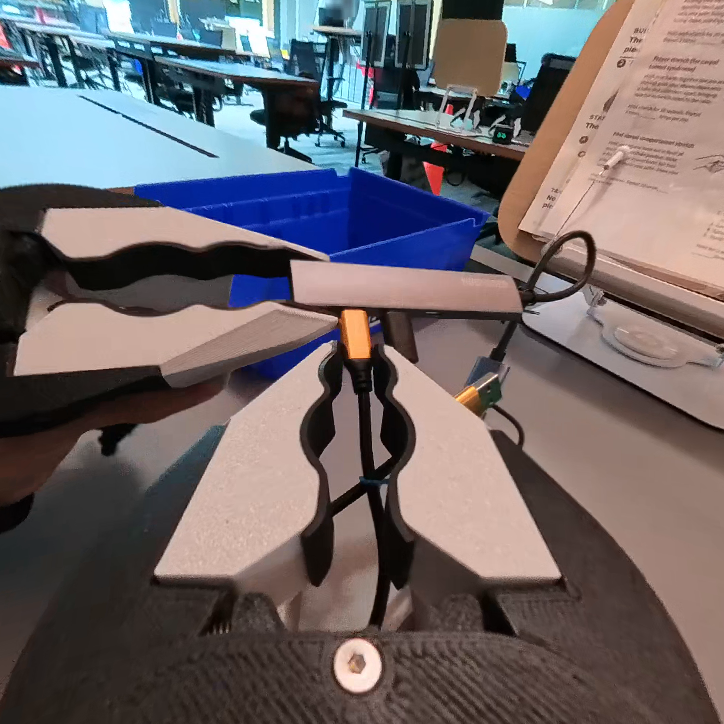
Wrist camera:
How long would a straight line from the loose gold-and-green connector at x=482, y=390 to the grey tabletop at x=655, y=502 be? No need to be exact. Estimated: 22 centimetres.
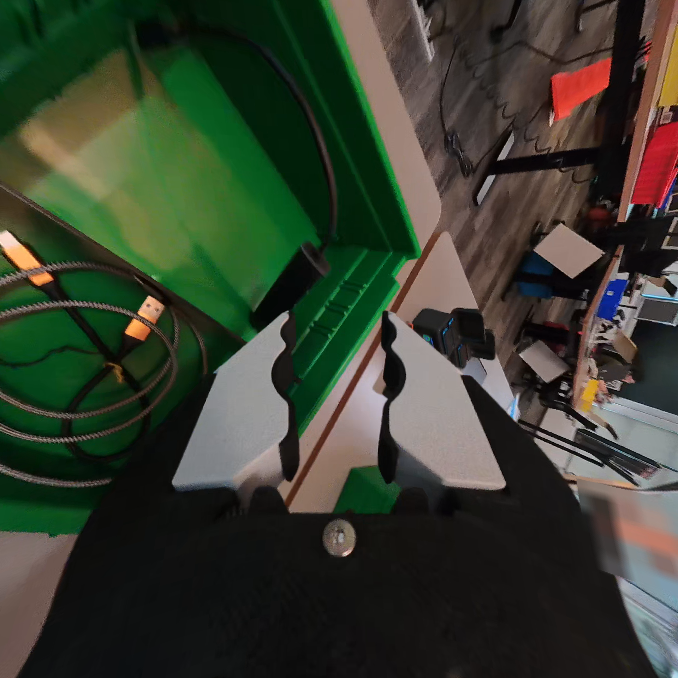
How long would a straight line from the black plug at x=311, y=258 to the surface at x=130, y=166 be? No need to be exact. Estimated: 13 centimetres.
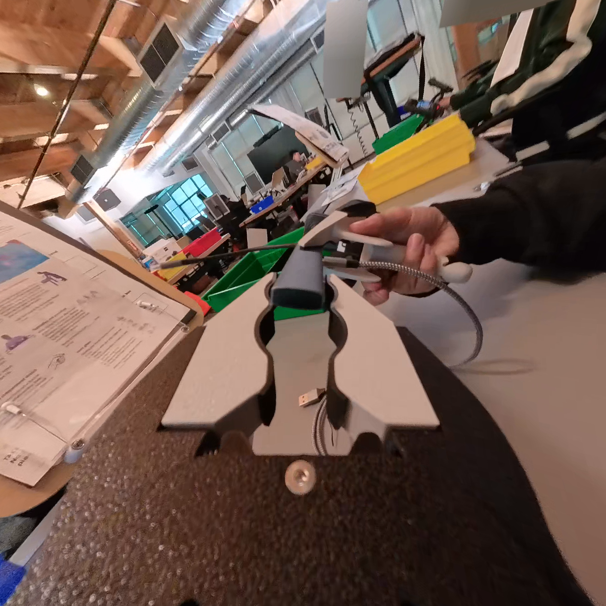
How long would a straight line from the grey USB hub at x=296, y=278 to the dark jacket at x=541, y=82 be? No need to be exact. Estimated: 107 centimetres.
